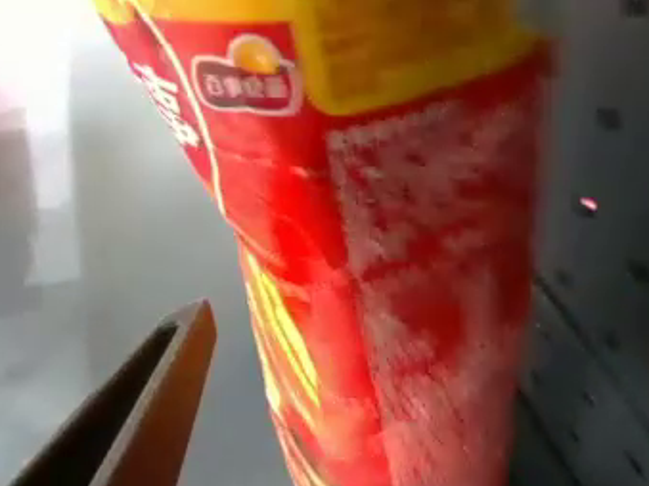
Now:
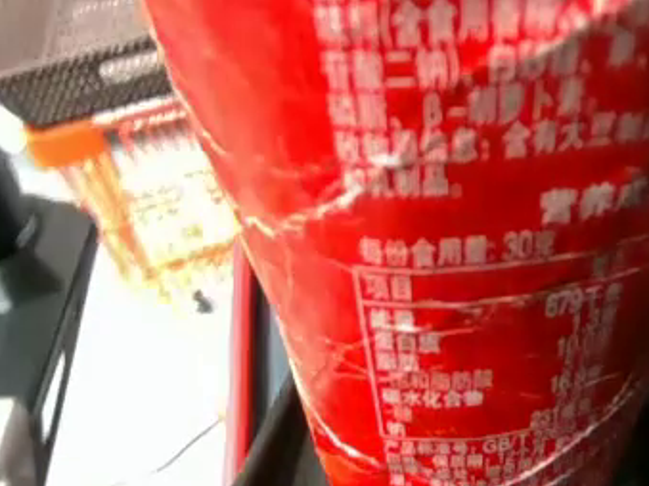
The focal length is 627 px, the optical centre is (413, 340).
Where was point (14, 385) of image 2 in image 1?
out of view
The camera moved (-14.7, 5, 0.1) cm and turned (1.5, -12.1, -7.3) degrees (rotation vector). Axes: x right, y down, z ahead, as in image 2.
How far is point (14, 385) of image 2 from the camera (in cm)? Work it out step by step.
Same point in image 1: out of view, so can't triangulate
Estimated depth ≈ 38.1 cm
